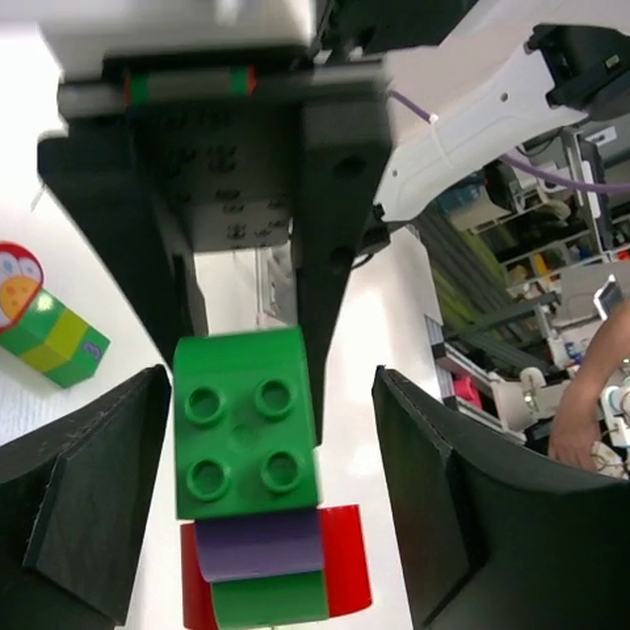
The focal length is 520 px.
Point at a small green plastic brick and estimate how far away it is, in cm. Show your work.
Location: (242, 390)
Edges: (236, 335), (249, 513)
Size in the image = sqrt((249 - 236)^2 + (513 - 335)^2) = 178 px
True size: about 4.3 cm
Distance = focal length * true size / size in the image = 520 * 4.3 / 178 = 12.6 cm
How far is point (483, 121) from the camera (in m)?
0.428
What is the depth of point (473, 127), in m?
0.436
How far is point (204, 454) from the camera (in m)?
0.115
